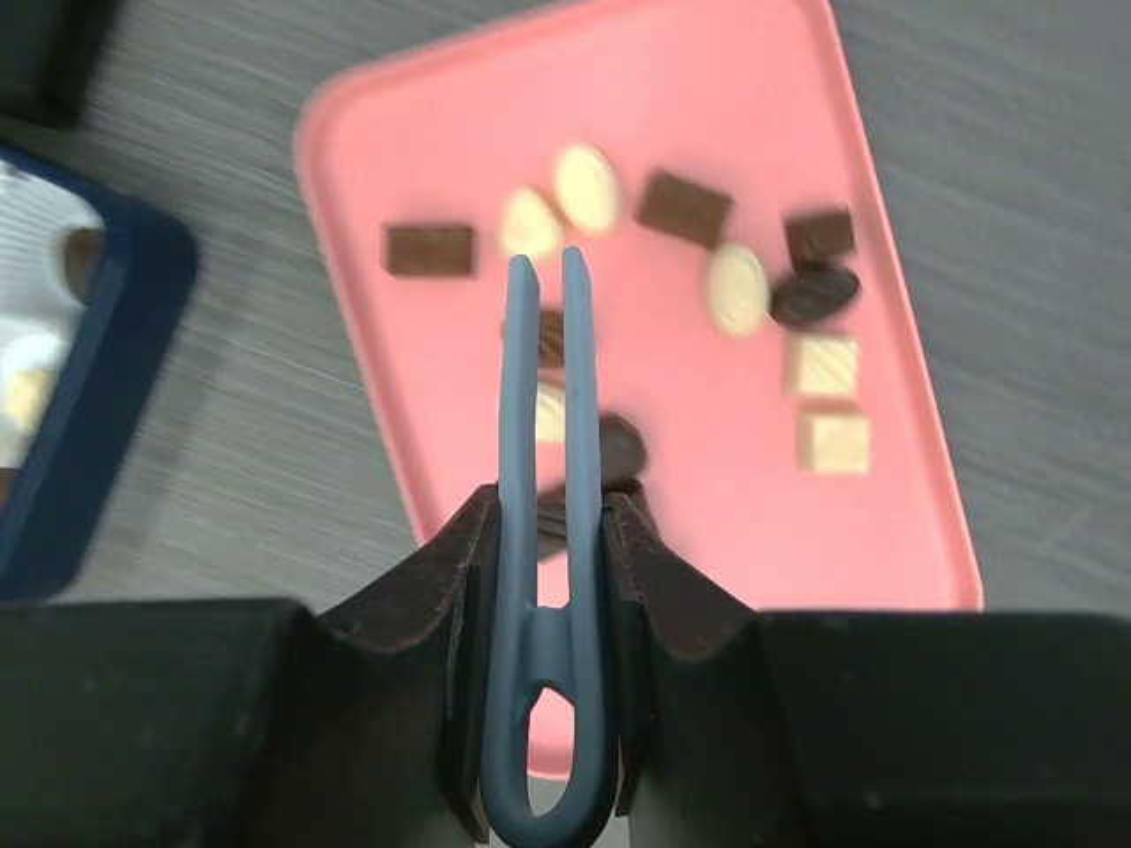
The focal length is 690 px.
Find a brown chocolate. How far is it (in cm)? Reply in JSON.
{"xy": [677, 207], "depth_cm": 27.3}
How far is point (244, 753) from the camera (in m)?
0.031
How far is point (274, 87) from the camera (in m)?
0.285
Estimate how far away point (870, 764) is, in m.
0.030
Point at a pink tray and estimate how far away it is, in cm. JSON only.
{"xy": [725, 92], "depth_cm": 28.1}
